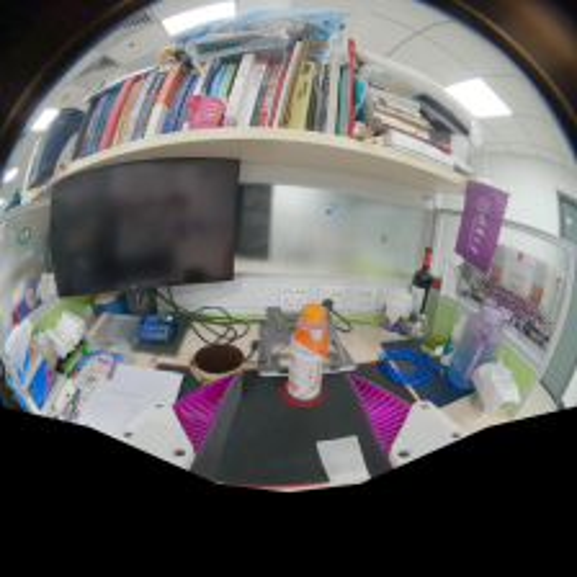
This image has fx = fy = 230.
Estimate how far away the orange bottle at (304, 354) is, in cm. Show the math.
Real size: about 5.6 cm
Opposite edges: (292, 353), (325, 357)
Size in the image = sqrt((325 - 292)^2 + (357 - 353)^2) = 33 px
Distance = focal length * real size / size in the image = 230 * 5.6 / 33 = 39.0 cm
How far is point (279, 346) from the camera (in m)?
0.554
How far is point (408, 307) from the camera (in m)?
0.610
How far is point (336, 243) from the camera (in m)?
0.654
